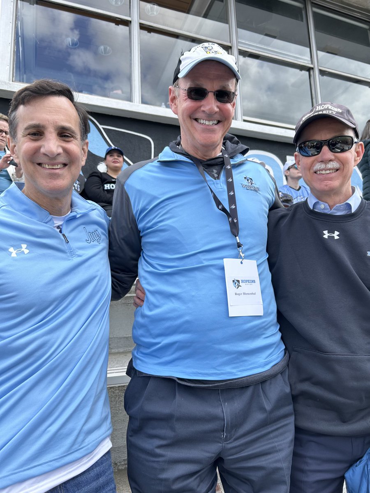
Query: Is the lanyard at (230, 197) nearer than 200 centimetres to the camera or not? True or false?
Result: True.
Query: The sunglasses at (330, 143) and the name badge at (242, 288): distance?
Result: Around 447 millimetres, point to point.
